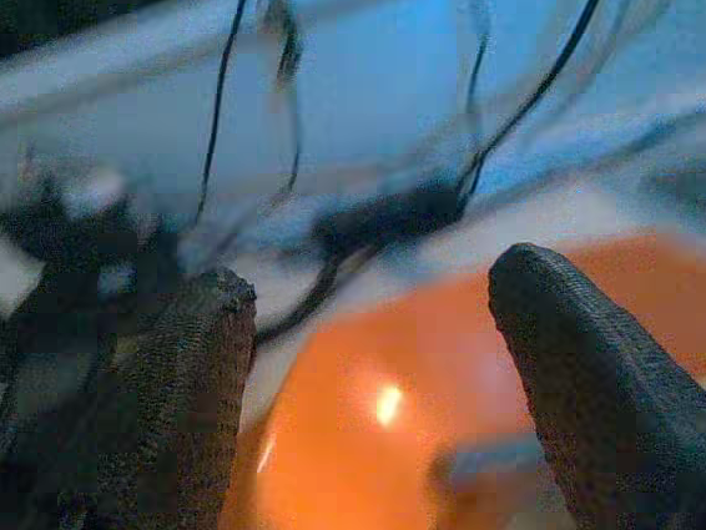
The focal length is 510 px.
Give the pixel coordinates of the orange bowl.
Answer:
(437, 390)

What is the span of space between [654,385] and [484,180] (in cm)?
41.1

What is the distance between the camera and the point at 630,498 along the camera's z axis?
0.062 meters

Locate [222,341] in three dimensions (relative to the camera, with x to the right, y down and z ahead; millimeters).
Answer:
(-21, 12, 81)

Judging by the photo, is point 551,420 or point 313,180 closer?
point 551,420

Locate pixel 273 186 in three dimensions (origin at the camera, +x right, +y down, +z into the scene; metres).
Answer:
(-0.076, -0.074, 0.474)

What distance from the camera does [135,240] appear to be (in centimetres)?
39.5

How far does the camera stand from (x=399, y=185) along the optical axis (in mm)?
442

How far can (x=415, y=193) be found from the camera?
43.3 cm

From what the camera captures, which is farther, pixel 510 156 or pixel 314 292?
pixel 510 156

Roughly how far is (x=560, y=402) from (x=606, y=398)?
0.044ft

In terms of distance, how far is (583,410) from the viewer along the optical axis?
0.238ft

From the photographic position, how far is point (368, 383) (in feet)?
0.696

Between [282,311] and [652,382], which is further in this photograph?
[282,311]

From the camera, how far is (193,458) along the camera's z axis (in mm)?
68

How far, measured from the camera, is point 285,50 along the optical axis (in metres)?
0.411

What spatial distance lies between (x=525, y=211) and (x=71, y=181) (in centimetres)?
36.1

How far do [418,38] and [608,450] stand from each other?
0.399 m
